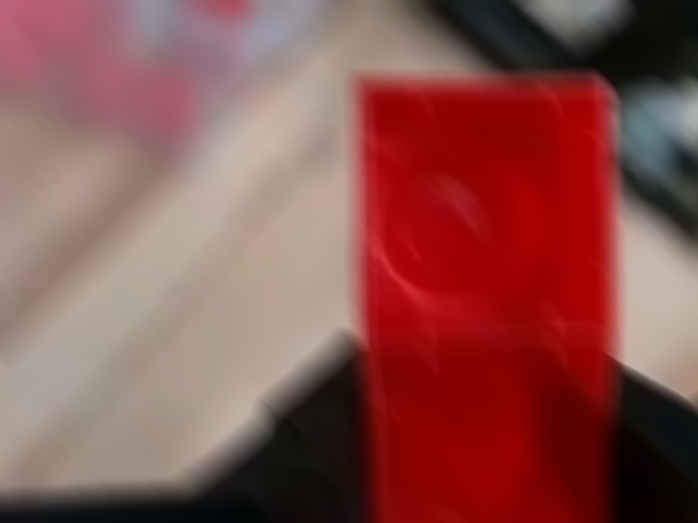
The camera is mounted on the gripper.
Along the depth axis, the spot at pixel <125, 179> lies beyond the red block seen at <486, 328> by 26 cm.
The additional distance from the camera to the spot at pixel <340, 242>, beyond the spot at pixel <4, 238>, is 6 cm.
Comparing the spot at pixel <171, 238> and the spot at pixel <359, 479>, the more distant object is the spot at pixel <171, 238>.
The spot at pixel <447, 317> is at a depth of 7 cm.
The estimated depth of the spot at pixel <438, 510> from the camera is 8 cm.
